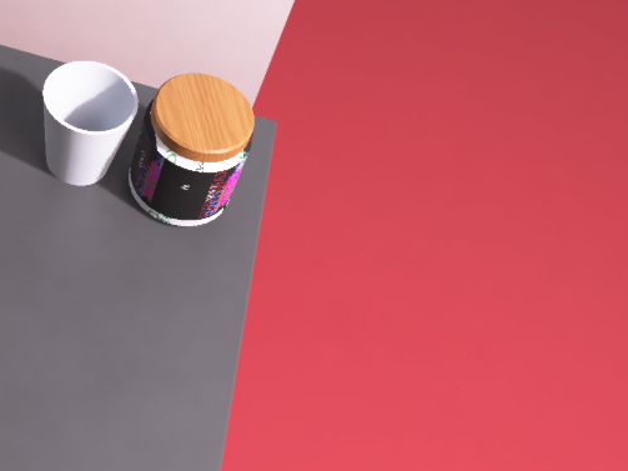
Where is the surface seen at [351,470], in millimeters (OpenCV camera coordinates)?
(56, 354, 1775)

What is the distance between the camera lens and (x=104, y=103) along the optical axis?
926 mm

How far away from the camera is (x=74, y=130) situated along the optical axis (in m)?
0.860

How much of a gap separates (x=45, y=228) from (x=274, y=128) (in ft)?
0.759

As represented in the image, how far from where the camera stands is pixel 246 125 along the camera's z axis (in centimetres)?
88.7

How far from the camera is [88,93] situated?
0.921 metres

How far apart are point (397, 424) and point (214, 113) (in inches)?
41.60

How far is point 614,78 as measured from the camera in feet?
8.091

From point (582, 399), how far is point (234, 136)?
4.139 ft

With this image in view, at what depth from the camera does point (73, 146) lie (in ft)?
2.886

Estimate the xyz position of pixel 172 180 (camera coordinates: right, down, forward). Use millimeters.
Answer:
(-107, -42, 887)

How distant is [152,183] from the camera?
901mm

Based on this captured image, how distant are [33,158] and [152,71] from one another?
1.419ft

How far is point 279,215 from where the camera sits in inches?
79.00
